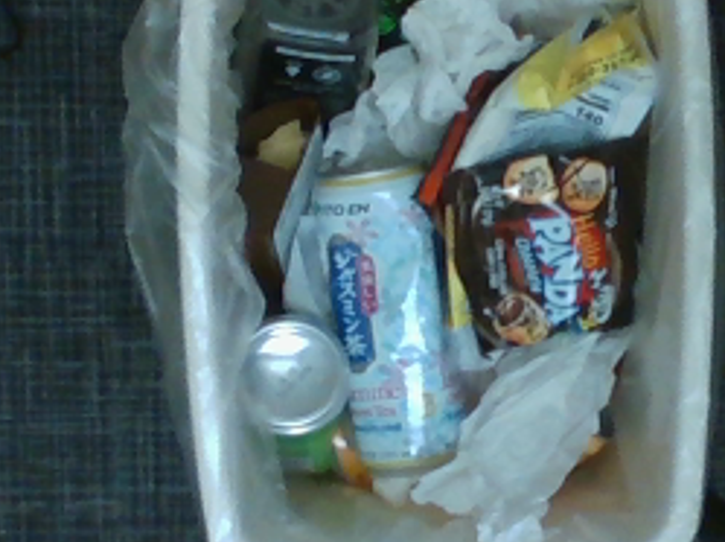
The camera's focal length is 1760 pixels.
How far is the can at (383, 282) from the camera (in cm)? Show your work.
Actual size ≈ 11.8 cm
Opposite edges: (360, 176), (424, 463)
Size in the image = √((424 − 360)² + (463 − 176)²) = 294 px
Depth = focal length × actual size / size in the image = 1760 × 11.8 / 294 = 70.6 cm
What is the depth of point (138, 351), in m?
0.840
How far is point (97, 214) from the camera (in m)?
0.832
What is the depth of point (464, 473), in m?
0.696
